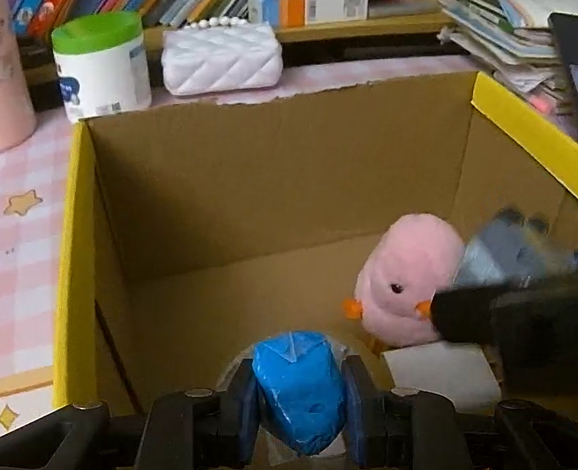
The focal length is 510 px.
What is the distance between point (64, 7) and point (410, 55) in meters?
0.455

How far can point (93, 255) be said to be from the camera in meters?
0.196

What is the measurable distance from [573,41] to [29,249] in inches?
20.90

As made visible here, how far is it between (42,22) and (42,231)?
331 mm

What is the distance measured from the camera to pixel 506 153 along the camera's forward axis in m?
0.281

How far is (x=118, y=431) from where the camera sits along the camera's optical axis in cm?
9.3

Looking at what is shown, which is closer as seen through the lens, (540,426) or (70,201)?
(540,426)

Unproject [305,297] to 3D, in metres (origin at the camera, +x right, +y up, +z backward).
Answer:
(0.010, -0.038, -0.311)

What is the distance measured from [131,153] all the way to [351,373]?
0.613 feet

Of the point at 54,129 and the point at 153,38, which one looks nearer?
the point at 54,129

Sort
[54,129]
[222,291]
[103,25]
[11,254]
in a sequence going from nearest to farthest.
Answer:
[222,291]
[11,254]
[103,25]
[54,129]

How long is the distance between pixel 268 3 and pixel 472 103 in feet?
1.206

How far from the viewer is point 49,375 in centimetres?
26.3

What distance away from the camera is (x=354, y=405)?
106mm

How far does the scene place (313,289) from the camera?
1.032ft

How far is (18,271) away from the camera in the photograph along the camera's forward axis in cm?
32.9

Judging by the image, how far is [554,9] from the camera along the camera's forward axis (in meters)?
0.453

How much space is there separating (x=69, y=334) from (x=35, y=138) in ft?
1.347

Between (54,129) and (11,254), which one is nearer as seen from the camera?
(11,254)

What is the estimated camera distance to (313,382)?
12.3 cm

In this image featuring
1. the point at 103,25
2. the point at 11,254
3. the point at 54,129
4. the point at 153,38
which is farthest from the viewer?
the point at 153,38

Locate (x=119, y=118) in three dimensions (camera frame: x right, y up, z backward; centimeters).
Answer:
(-8.7, 5.9, -24.8)

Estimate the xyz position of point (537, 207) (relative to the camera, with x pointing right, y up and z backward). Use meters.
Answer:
(0.138, 0.016, -0.262)
